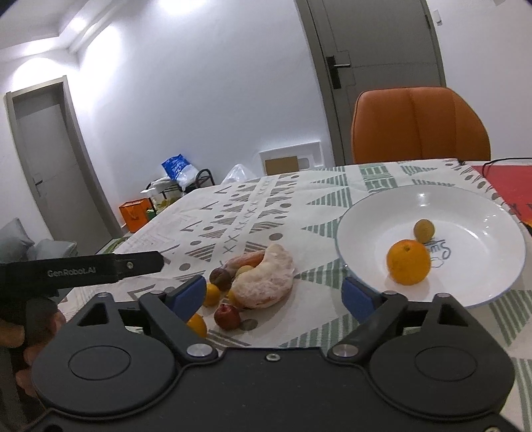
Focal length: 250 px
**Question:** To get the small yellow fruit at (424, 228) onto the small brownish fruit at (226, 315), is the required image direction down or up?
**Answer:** down

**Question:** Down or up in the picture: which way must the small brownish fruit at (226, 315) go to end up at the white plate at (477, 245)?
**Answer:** up

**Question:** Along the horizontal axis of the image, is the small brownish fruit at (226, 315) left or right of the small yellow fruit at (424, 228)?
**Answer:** left

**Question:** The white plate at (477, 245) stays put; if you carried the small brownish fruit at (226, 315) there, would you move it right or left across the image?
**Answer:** right

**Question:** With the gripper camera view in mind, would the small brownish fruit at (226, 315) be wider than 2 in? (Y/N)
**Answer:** N

